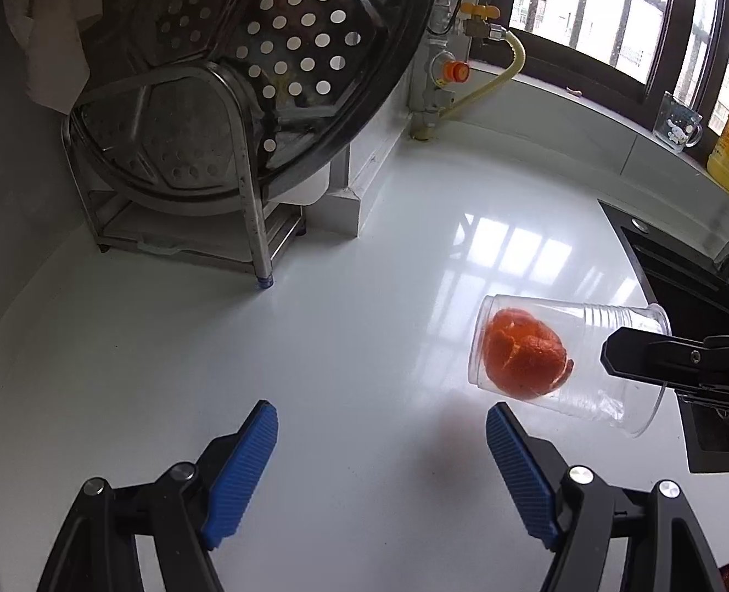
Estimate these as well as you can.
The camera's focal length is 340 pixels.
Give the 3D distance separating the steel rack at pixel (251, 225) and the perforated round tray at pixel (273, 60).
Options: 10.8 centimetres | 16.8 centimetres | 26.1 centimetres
10.8 centimetres
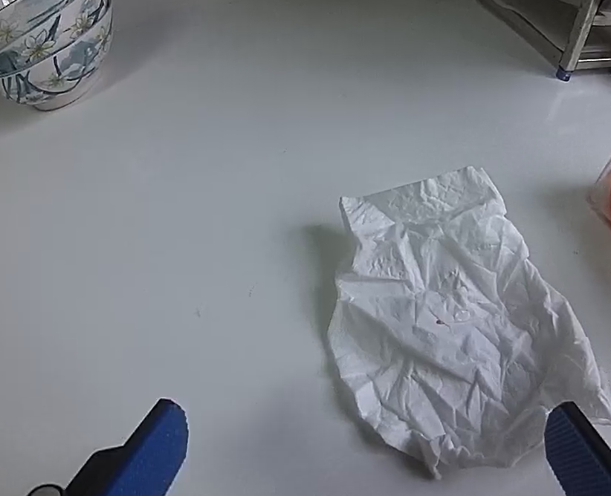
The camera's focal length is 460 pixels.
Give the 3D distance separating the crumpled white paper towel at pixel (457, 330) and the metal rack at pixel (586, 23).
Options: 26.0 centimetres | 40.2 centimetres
26.0 centimetres
